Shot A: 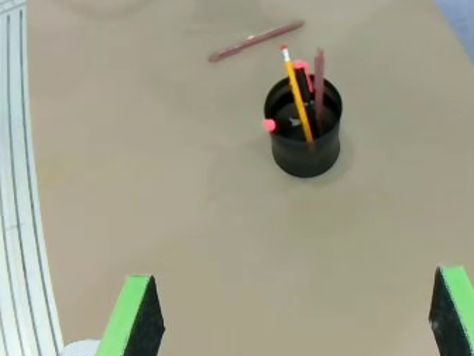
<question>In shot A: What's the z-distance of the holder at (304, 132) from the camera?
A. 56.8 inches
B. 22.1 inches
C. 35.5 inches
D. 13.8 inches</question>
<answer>B. 22.1 inches</answer>
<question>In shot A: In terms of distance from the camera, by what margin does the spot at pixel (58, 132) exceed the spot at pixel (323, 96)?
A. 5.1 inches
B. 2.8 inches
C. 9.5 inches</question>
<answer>A. 5.1 inches</answer>
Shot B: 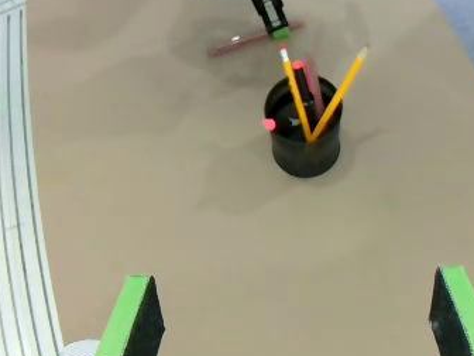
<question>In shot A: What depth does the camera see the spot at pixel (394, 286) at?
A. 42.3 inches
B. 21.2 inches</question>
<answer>B. 21.2 inches</answer>
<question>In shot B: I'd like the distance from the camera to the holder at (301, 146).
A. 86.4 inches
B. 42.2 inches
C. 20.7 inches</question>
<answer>C. 20.7 inches</answer>
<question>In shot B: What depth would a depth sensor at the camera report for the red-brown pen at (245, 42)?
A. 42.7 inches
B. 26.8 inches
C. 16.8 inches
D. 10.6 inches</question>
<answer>B. 26.8 inches</answer>
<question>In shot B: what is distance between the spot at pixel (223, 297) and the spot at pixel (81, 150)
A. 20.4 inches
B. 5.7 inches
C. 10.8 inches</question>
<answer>C. 10.8 inches</answer>
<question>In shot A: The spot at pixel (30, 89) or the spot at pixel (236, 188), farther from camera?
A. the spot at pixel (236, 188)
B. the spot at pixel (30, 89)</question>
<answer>B. the spot at pixel (30, 89)</answer>
